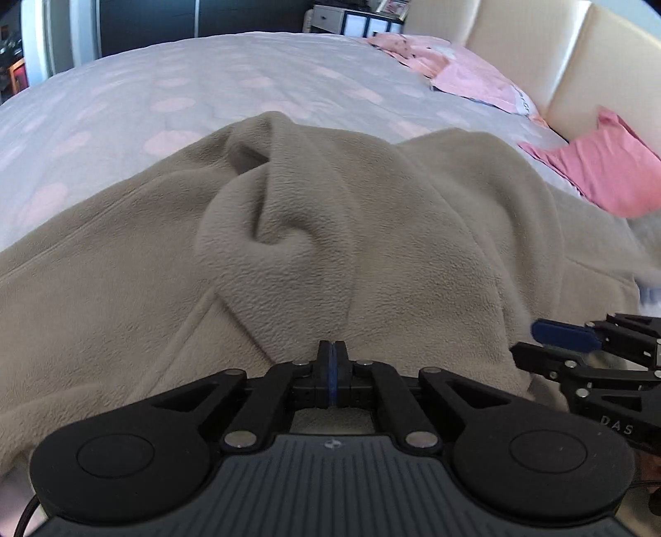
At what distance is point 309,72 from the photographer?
557mm

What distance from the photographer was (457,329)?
159 mm

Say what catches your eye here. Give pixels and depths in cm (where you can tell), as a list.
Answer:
- cream headboard [577,53]
- hood [290,230]: 16.3 cm

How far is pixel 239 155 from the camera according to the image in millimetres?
206

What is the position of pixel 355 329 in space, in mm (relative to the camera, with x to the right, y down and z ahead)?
(11, 26, 158)

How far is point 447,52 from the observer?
31.60 inches

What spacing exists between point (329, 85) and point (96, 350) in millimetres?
568

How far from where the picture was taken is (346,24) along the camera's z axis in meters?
1.136

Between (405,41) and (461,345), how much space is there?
107.7 centimetres

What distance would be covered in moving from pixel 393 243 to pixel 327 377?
0.098 m

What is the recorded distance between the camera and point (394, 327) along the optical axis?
15.9 centimetres

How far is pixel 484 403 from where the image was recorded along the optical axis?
0.076 meters

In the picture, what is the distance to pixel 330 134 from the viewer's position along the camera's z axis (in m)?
0.216

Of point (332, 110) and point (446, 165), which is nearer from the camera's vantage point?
point (446, 165)

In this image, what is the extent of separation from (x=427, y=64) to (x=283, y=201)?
2.938ft

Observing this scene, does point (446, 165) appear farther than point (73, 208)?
Yes

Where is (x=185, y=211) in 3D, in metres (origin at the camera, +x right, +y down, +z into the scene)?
(-0.104, -0.047, 0.197)
